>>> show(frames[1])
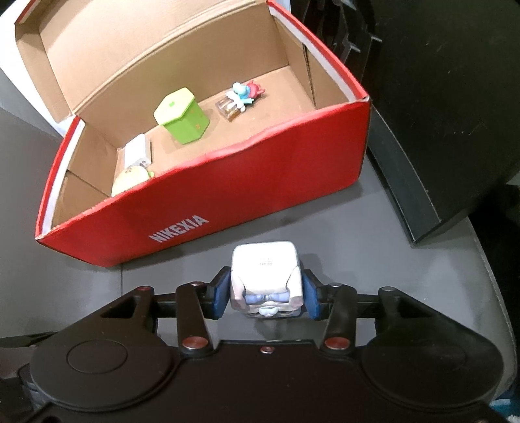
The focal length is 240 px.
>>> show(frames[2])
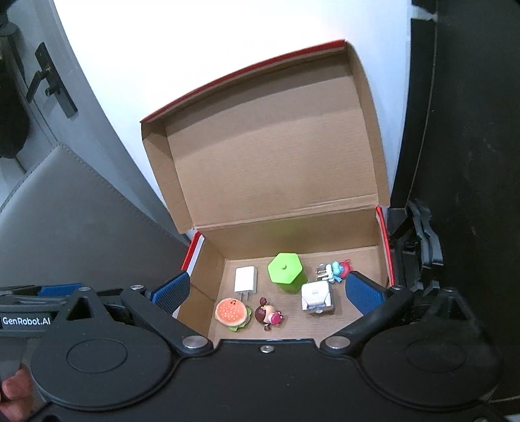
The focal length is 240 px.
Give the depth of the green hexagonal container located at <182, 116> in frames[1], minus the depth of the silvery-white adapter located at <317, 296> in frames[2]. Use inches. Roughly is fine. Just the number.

-3

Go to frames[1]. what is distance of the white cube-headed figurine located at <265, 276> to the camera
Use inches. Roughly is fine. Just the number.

5

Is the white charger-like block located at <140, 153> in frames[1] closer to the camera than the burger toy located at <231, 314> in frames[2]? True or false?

True.

